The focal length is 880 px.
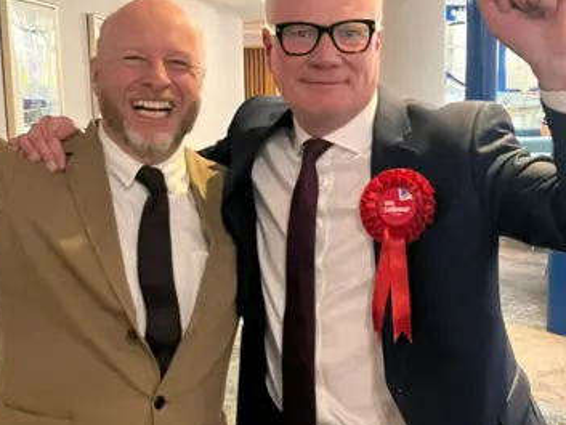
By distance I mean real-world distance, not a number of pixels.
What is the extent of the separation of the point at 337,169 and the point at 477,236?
0.92 ft

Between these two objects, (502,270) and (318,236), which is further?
(502,270)

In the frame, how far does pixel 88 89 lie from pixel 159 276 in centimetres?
378

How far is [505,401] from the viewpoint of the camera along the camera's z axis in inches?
61.8

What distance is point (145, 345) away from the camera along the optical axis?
4.91 ft

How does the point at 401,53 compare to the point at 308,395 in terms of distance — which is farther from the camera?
the point at 401,53

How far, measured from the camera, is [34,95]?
13.3 feet

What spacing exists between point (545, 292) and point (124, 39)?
17.6 ft

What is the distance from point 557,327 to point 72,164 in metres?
4.39

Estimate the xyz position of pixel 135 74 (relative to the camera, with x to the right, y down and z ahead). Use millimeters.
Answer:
(-283, -264, 1680)

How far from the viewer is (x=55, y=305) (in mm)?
1498

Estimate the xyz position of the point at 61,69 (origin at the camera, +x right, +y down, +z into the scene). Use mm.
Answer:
(-1141, -737, 4506)

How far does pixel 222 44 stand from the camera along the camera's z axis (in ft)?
36.4

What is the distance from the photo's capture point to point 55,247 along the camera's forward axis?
4.93ft

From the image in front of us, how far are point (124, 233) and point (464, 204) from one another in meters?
0.60

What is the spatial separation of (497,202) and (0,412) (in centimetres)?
93

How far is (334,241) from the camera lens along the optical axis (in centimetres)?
159

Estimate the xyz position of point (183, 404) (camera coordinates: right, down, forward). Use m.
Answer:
(-0.17, 0.34, 1.53)

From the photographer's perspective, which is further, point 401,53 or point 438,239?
point 401,53

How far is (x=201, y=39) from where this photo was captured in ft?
5.77

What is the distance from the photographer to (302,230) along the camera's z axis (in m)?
1.59
